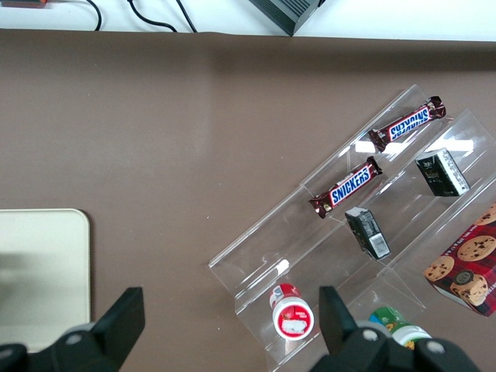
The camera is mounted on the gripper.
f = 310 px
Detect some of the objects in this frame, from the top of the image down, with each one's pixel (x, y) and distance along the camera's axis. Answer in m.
Snickers chocolate bar: [433, 108]; 0.556 m
Snickers chocolate bar: [444, 178]; 0.457 m
Snickers chocolate bar: [323, 203]; 0.523 m
small black box: [361, 221]; 0.446 m
clear plastic organizer tray: [270, 248]; 0.599 m
white bottle with red cap: [293, 318]; 0.392 m

